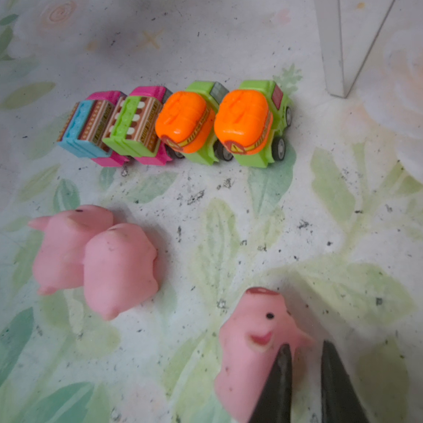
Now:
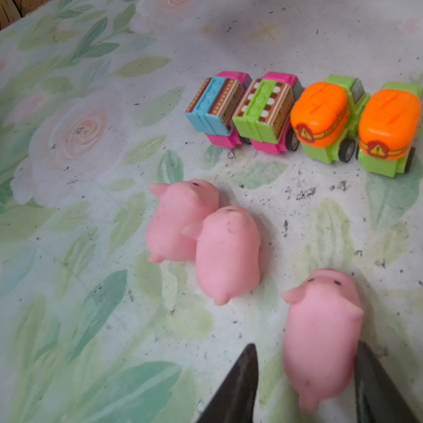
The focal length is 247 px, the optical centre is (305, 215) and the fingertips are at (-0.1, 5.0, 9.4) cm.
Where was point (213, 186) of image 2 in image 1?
[103, 208]
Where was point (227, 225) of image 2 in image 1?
[107, 245]
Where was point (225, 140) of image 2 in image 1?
[110, 161]
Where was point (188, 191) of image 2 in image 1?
[67, 220]
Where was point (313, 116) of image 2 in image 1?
[172, 126]
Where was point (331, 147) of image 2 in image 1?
[204, 151]
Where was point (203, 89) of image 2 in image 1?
[72, 115]
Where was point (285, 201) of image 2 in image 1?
[177, 208]
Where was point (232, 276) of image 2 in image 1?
[117, 291]
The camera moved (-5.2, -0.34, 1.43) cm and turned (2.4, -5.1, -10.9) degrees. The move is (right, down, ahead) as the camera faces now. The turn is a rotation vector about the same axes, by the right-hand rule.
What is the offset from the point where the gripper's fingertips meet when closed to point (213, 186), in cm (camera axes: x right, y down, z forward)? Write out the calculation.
Same point in image 1: (103, 208)
Lens distortion: small
Corrected for the turn = (103, 208) rotated by (-2.4, 5.1, 10.9) degrees = (141, 185)
Disparity in x = 141 − 213 = -72 px
Pixels from centre = 141 − 305 = -164 px
Depth = (focal length × move right − pixels from centre × move ahead) ÷ disparity = (247 × (-5.2) − (-164) × 1.43) ÷ (-72) = (-1284.4 − (-234.52)) ÷ (-72) = -1049.88 ÷ (-72) = 14.6 cm
Right of the camera = (x − centre x) × depth ÷ focal length = (213 − 305) × 14.6 ÷ 247 = -5.4 cm
Down from the camera = (y − centre y) × depth ÷ focal length = (186 − 215) × 14.6 ÷ 247 = -1.7 cm
From the fingertips = (right, down, depth) − fingertips = (-5.4, -1.7, 14.6) − (-0.1, 5.0, 9.4) = (-5.3, -6.7, 5.2) cm
Between the fingers? no
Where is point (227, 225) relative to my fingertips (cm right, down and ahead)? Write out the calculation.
Same point in image 1: (107, 245)
Lens distortion: small
Corrected for the turn = (107, 245) rotated by (-2.4, 5.1, 10.9) degrees = (137, 219)
Disparity in x = 137 − 227 = -90 px
Pixels from centre = 137 − 305 = -168 px
Depth = (focal length × move right − pixels from centre × move ahead) ÷ disparity = (247 × (-5.2) − (-168) × 1.43) ÷ (-90) = (-1284.4 − (-240.24)) ÷ (-90) = -1044.16 ÷ (-90) = 11.6 cm
Right of the camera = (x − centre x) × depth ÷ focal length = (227 − 305) × 11.6 ÷ 247 = -3.7 cm
Down from the camera = (y − centre y) × depth ÷ focal length = (225 − 215) × 11.6 ÷ 247 = 0.5 cm
From the fingertips = (right, down, depth) − fingertips = (-3.7, 0.5, 11.6) − (-0.1, 5.0, 9.4) = (-3.6, -4.5, 2.2) cm
Between the fingers? no
